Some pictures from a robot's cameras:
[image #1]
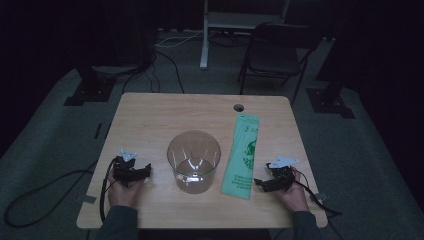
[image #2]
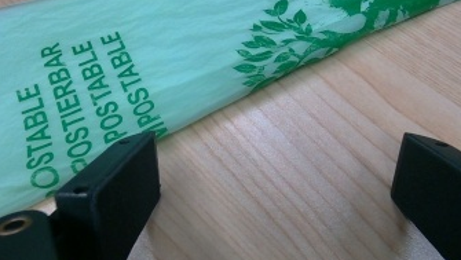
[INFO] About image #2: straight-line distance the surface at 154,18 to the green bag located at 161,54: 2.3 centimetres
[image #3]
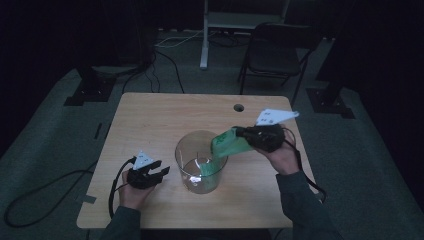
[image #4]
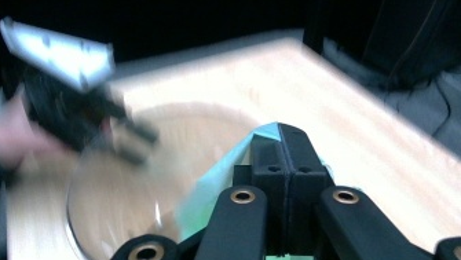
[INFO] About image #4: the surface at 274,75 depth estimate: 61.5 centimetres
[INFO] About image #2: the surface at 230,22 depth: 14.1 centimetres
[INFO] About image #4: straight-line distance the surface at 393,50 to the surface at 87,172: 158.1 centimetres
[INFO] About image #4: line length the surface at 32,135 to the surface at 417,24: 151.4 centimetres
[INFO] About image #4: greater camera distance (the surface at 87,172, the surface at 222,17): the surface at 222,17
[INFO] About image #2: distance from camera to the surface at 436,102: 11.3 centimetres
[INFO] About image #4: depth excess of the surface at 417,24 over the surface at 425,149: 83.8 centimetres
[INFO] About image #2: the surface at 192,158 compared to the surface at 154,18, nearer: the surface at 192,158
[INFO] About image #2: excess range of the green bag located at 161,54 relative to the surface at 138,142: 5.1 centimetres
